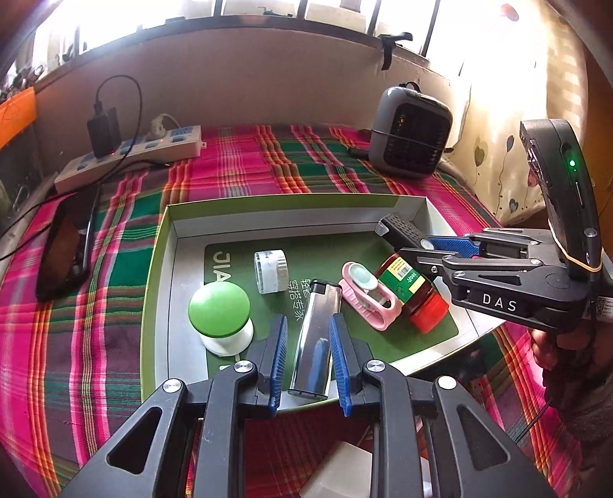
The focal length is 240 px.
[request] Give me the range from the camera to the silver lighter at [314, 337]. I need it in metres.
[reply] Roughly 0.127 m
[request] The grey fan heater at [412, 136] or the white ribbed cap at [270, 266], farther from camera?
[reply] The grey fan heater
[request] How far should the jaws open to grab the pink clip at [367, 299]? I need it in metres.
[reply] Roughly 0.025 m
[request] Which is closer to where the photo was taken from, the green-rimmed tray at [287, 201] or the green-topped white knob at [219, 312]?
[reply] The green-topped white knob
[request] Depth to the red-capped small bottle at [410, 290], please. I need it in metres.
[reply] Roughly 0.146 m
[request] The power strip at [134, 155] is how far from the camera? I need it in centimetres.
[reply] Roughly 23.2 cm
